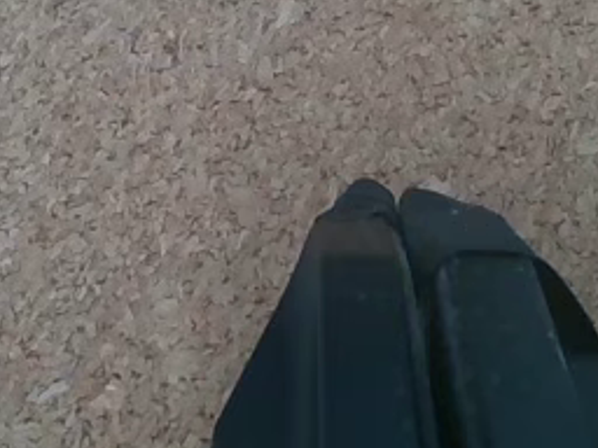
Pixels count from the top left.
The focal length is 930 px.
Identify the one closer to the camera: the surface at (395, 138) or the surface at (365, 348).
Answer: Measured from the camera, the closer of the surface at (395, 138) and the surface at (365, 348) is the surface at (365, 348).
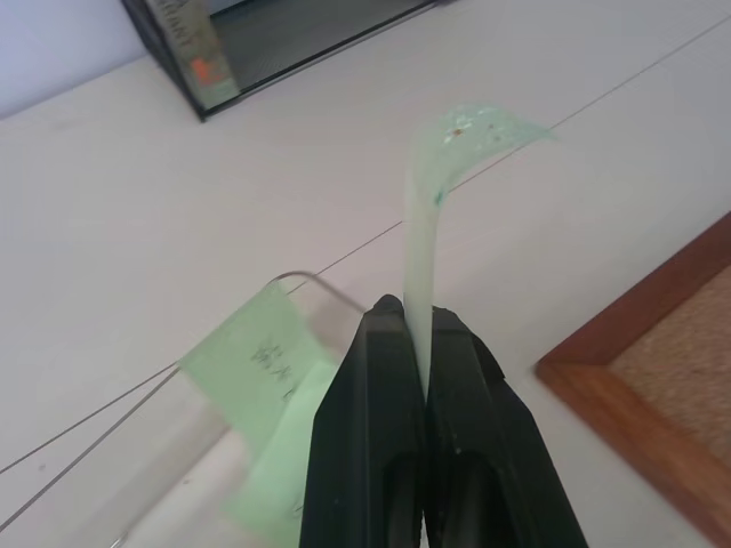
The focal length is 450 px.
Identify the one closer to the camera: the surface at (159, 37) or the surface at (673, 496).
Answer: Measured from the camera, the closer of the surface at (159, 37) and the surface at (673, 496) is the surface at (673, 496).
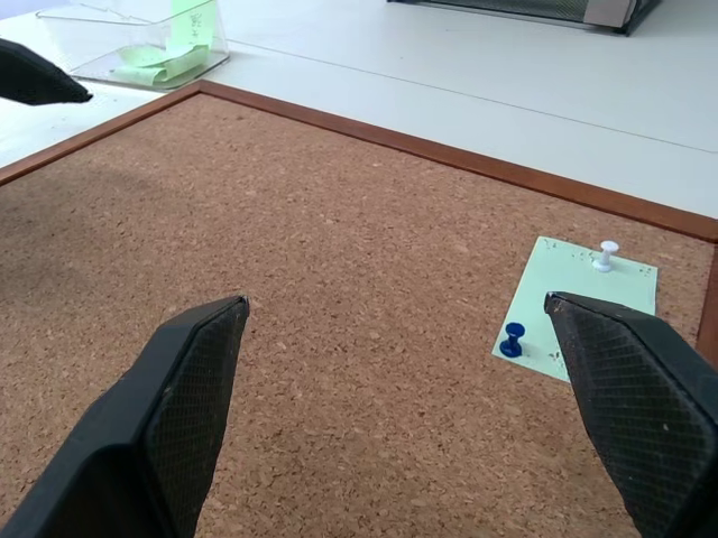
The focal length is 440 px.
Identify the one closer to the camera: the surface at (268, 174) or the surface at (661, 502).
Answer: Measured from the camera, the closer of the surface at (268, 174) and the surface at (661, 502) is the surface at (661, 502).
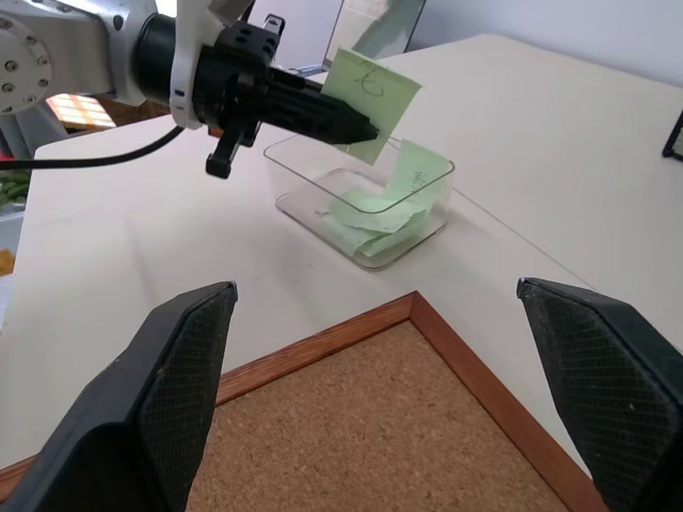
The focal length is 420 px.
Identify the one closer to the camera: the surface at (320, 424) or the surface at (291, 272).
Answer: Measured from the camera, the closer of the surface at (320, 424) and the surface at (291, 272) is the surface at (320, 424).
